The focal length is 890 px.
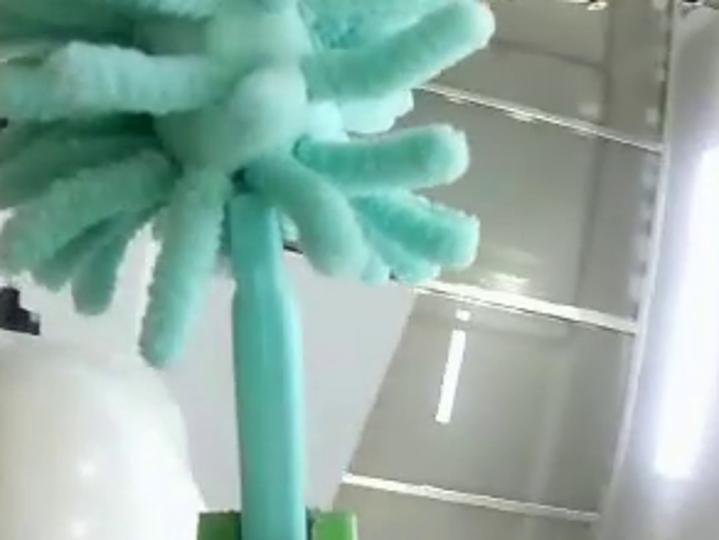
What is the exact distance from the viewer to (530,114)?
2932 millimetres

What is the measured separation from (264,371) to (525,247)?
284.8 centimetres

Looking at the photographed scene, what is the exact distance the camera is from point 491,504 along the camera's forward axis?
2880mm

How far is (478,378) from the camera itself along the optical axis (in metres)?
2.894

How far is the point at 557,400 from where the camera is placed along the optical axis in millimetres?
2925

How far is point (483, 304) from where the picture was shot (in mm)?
2893

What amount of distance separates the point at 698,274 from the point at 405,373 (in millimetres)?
1008

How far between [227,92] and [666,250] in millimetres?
3032

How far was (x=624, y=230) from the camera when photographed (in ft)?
9.693

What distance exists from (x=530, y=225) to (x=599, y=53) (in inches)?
26.19

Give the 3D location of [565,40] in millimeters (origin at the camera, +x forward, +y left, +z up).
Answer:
(2962, -712, 791)

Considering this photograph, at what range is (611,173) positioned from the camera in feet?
9.693

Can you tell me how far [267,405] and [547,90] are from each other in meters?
2.962

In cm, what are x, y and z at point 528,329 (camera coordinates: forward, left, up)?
(291.7, -56.0, -19.0)

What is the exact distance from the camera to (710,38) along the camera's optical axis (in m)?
2.928

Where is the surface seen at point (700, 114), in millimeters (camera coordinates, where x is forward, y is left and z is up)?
(2925, -1185, 547)

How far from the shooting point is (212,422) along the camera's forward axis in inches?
35.44

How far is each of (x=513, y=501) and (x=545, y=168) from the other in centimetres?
111.1
